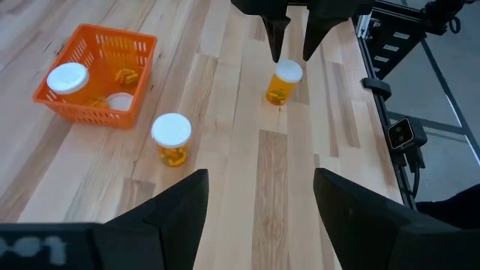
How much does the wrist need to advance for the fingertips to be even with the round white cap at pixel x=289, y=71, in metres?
0.293 m
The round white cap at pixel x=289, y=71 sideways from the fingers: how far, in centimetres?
Right by 6.2 cm
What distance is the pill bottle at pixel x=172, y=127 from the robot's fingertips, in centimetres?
19.9 cm
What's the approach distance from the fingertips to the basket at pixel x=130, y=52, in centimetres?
30.7 cm
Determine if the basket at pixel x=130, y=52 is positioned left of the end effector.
Yes
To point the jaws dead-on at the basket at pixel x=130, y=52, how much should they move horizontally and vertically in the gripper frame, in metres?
Left by 0.187 m and up by 0.051 m
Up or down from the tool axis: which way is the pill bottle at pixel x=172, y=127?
Down
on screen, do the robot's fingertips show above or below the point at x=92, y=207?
Above
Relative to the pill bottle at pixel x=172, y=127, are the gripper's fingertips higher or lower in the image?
Lower
